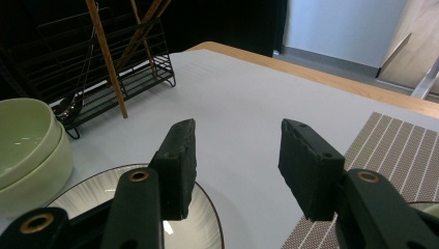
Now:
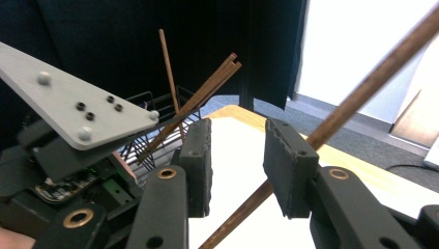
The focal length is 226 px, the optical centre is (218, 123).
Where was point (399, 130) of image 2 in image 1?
[386, 74]
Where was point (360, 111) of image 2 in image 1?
[348, 58]
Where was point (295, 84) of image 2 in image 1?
[283, 37]
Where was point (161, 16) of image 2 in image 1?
out of view
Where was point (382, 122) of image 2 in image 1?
[369, 68]
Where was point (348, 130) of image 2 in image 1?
hidden
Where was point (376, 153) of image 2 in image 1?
hidden
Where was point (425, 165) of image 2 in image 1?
hidden
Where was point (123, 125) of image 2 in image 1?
out of view
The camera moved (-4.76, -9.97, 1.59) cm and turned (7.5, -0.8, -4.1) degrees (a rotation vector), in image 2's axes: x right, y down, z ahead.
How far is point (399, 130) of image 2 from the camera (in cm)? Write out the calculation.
Match in image 1: (386, 74)
Lens distortion: small
Corrected for the turn = (386, 74) rotated by (-7.5, 0.8, 4.1) degrees = (390, 116)
Parallax in y = 116 - 130 = -14 px
Pixels from centre = 116 - 123 = -7 px
Depth = (focal length * move down - pixels from centre * move ahead) / parallax = (226 * (-9.97) - (-7) * 1.59) / (-14) = (-2253.22 - (-11.13)) / (-14) = -2242.09 / (-14) = 160.1 cm
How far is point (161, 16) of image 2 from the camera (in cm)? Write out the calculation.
Match in image 1: out of view, so can't triangulate
Estimated depth ≈ 111.9 cm
